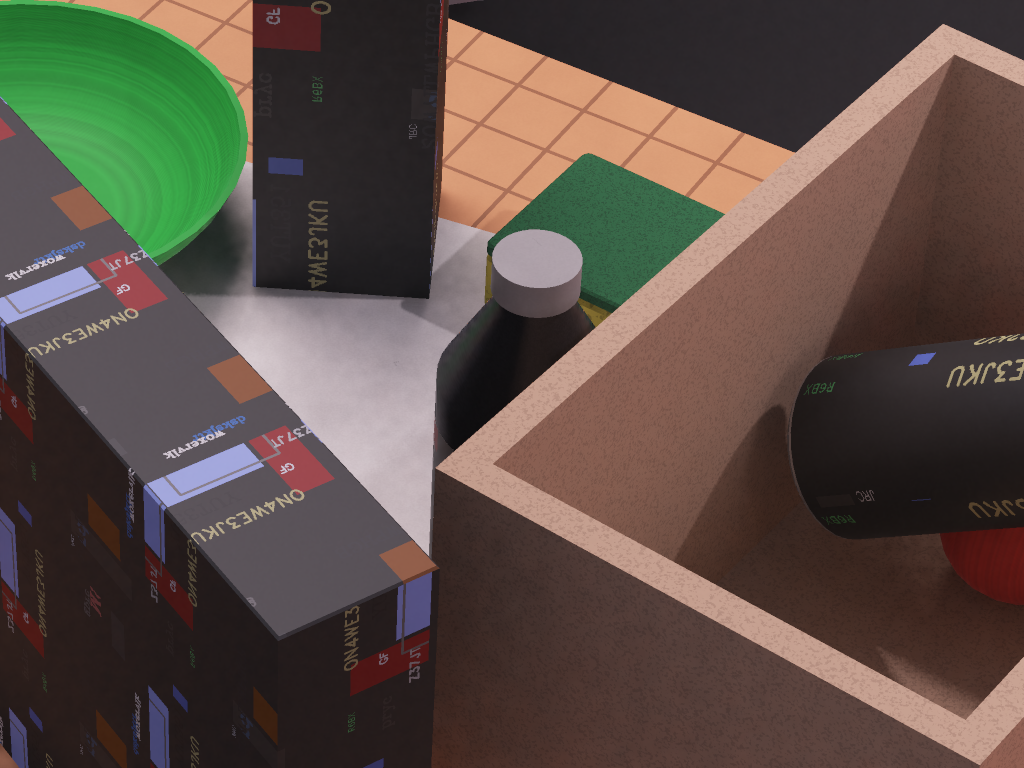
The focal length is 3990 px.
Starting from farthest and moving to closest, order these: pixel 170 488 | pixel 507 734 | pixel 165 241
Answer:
pixel 165 241, pixel 507 734, pixel 170 488

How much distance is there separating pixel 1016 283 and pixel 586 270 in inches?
6.79

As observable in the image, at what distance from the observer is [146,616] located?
3.994 ft

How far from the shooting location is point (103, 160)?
1.615 metres

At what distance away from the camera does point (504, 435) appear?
126.0 cm

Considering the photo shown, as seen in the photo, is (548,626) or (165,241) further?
(165,241)

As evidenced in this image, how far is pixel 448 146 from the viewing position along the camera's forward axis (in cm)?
164.0

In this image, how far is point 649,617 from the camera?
122.1 cm

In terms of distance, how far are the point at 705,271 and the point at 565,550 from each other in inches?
5.43

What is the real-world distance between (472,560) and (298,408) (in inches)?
10.58

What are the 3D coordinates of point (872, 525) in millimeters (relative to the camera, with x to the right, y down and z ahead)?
(126, 49, 1393)

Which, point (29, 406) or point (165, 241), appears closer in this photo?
point (29, 406)

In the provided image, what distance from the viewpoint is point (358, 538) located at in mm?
1167

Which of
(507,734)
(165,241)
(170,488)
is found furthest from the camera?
(165,241)

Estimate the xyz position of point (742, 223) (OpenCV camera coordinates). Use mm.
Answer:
(78, -54, 1343)

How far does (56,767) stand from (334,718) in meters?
0.197

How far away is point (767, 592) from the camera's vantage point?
1449 millimetres

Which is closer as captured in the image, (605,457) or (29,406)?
(29,406)

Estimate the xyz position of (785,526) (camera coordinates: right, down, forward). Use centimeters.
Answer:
(10.1, 5.3, 147.5)

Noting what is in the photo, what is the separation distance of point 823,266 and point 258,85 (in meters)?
0.237

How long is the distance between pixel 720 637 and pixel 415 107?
362 millimetres

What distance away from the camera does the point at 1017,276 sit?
1.457 m

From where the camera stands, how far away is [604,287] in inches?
60.07
